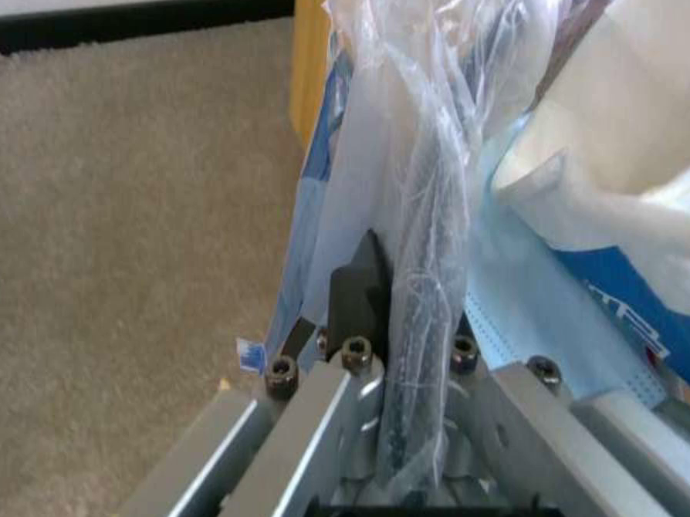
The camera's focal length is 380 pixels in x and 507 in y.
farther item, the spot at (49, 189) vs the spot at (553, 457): The spot at (49, 189)
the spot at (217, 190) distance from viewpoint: 23.9 inches
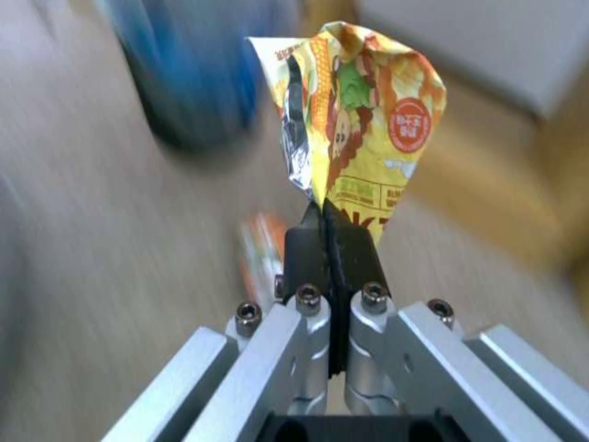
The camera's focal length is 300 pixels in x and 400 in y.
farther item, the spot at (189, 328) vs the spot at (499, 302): The spot at (499, 302)
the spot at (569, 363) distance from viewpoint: 19.0 inches
